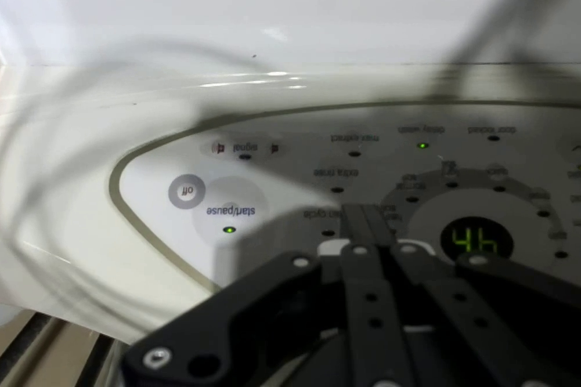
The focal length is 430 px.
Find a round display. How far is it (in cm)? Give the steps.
Location: (472, 234)
Edge pixels: (440, 239), (510, 236)
Span in the image = sqrt((510 - 440)^2 + (239 - 236)^2) = 70 px
Physical span: about 3.4 cm
Distance = focal length * physical span / span in the image = 430 * 3.4 / 70 = 20.9 cm
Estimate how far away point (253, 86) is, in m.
0.237
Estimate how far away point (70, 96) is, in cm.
23.4
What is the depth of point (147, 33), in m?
0.231
